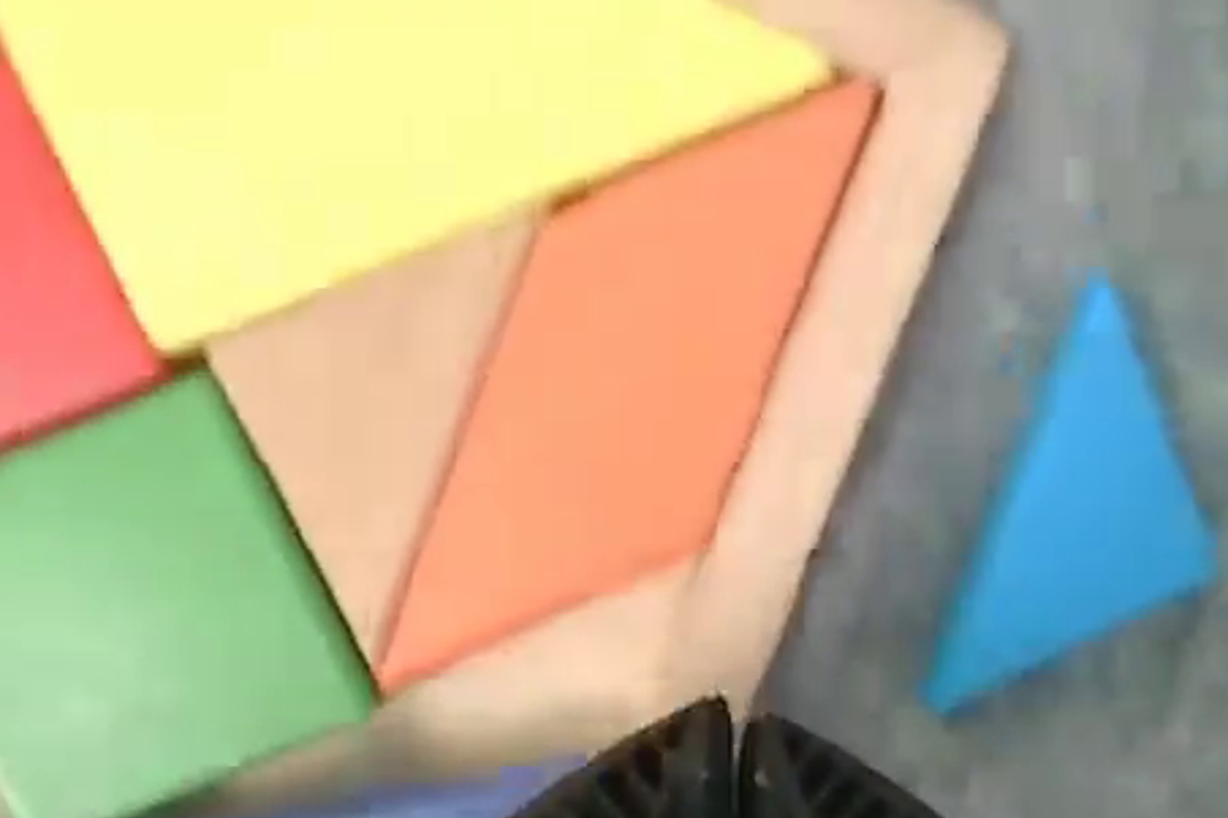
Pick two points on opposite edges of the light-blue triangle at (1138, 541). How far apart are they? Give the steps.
Physical span ≈ 2.4 cm
Endpoints: (1004, 487), (1213, 572)
Apparent span = √((1213 − 1004)² + (572 − 487)²) = 226 px
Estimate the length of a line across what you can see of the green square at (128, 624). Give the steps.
Physical span ≈ 3.5 cm
Endpoints: (46, 438), (199, 784)
Apparent span = √((199 − 46)² + (784 − 438)²) = 378 px
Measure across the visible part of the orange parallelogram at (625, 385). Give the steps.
Physical span ≈ 2.6 cm
Endpoints: (496, 335), (750, 433)
Apparent span = √((750 − 496)² + (433 − 335)²) = 272 px
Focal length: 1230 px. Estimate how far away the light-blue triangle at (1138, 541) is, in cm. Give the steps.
Distance = focal length × physical span ÷ apparent span = 1230 × 2.4 ÷ 226 = 13.1 cm
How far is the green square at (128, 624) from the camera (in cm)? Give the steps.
Distance = focal length × physical span ÷ apparent span = 1230 × 3.5 ÷ 378 = 11.4 cm
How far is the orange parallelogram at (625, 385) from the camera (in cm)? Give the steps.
Distance = focal length × physical span ÷ apparent span = 1230 × 2.6 ÷ 272 = 11.8 cm
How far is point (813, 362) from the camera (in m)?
0.121
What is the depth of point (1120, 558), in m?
0.129
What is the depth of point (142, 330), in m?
0.114
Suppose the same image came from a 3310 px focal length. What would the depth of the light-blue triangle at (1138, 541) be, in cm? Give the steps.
Distance = focal length × physical span ÷ apparent span = 3310 × 2.4 ÷ 226 = 35.2 cm
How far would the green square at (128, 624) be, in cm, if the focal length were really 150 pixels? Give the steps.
Distance = focal length × physical span ÷ apparent span = 150 × 3.5 ÷ 378 = 1.4 cm
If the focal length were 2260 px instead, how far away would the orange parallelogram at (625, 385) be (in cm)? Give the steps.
Distance = focal length × physical span ÷ apparent span = 2260 × 2.6 ÷ 272 = 21.6 cm
